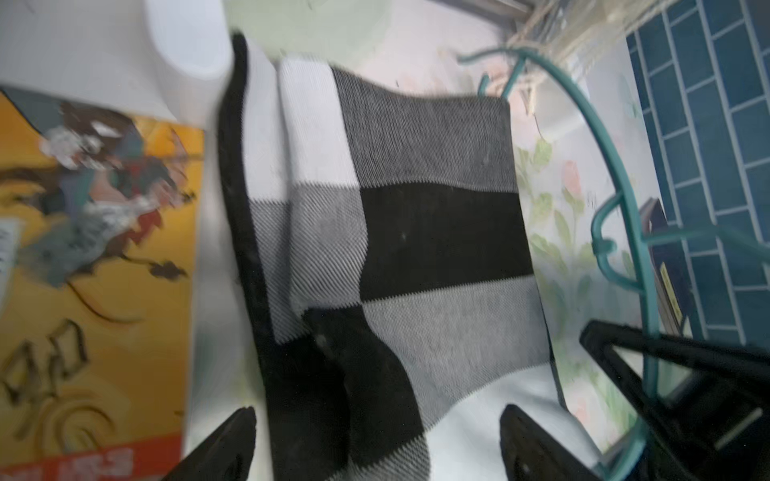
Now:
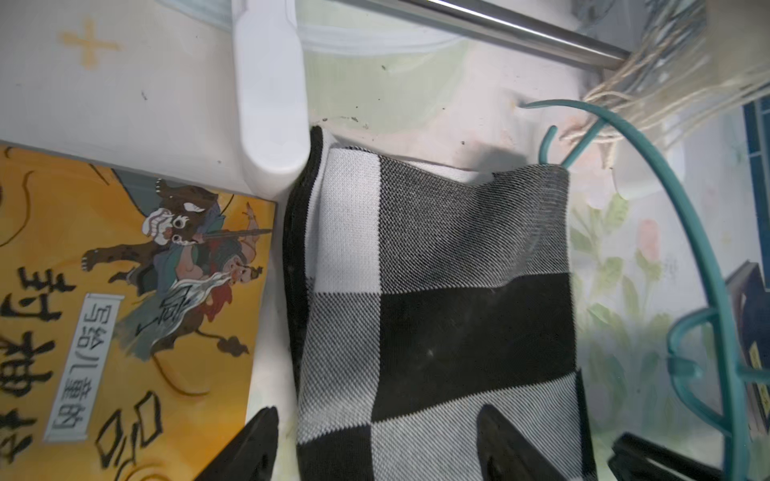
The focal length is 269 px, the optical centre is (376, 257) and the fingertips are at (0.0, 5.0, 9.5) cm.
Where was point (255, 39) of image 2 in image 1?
out of view
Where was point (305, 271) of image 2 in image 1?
[244, 192]
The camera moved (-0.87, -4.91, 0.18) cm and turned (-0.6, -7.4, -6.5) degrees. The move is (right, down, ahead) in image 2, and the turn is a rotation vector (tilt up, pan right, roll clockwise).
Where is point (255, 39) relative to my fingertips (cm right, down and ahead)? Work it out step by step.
Match in image 1: out of view, so can't triangulate
Depth by eye ≈ 13.0 cm
Right of the camera ≈ -5.8 cm
Down from the camera ≈ -9.9 cm
From the fingertips = (right, down, depth) − fingertips = (-5.8, -9.9, 13.0) − (0.0, 5.0, 9.5) = (-5.8, -14.9, 3.5) cm
Between the fingers? no
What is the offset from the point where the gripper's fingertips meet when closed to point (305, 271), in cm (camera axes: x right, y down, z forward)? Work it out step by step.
Match in image 1: (244, 192)
Lens distortion: small
Without the rotation = (244, 192) rotated by (0.6, 7.4, 6.5) degrees = (292, 180)
Disparity in y = 180 − 271 = -91 px
Pixels from centre = 180 − 257 = -77 px
Depth = (focal length × move down − pixels from centre × move ahead) ÷ disparity = (269 × (-4.91) − (-77) × 0.18) ÷ (-91) = (-1320.79 − (-13.86)) ÷ (-91) = -1306.93 ÷ (-91) = 14.4 cm
Right of the camera = (x − centre x) × depth ÷ focal length = (305 − 376) × 14.4 ÷ 269 = -3.8 cm
Down from the camera = (y − centre y) × depth ÷ focal length = (271 − 257) × 14.4 ÷ 269 = 0.7 cm
From the fingertips = (right, down, depth) − fingertips = (-3.8, 0.7, 14.4) − (0.0, 5.0, 9.5) = (-3.8, -4.3, 4.9) cm
Between the fingers? no
